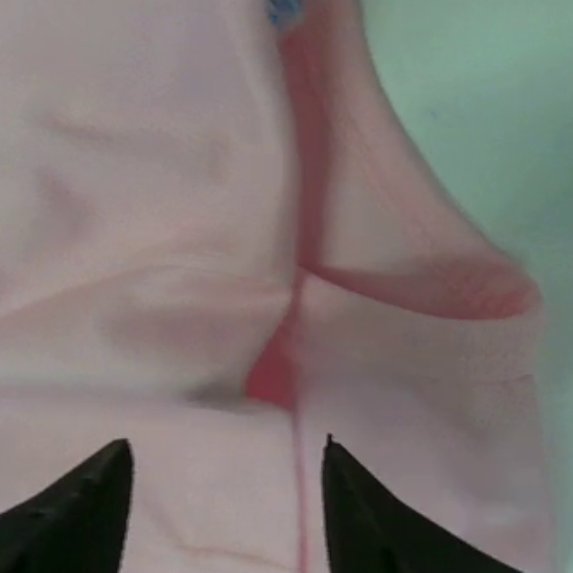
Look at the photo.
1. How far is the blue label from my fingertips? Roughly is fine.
Approximately 97mm.
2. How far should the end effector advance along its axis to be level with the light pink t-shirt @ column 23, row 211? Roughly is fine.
Still 69mm.
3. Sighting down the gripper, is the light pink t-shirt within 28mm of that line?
No
